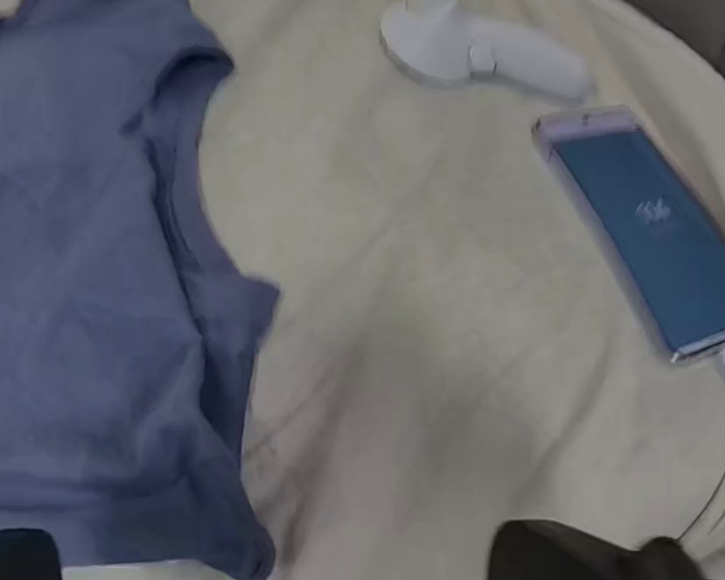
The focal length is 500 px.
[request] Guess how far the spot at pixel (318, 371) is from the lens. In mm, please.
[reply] Looks like 187 mm.
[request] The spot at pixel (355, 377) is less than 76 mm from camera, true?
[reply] No
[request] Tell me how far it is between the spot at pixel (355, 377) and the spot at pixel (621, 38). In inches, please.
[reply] My estimate is 11.0 in.
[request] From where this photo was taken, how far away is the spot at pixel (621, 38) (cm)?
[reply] It's roughly 27.7 cm from the lens.
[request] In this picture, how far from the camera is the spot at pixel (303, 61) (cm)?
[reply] About 29.2 cm from the camera.
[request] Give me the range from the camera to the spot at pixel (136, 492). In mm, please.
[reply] The depth is 156 mm.
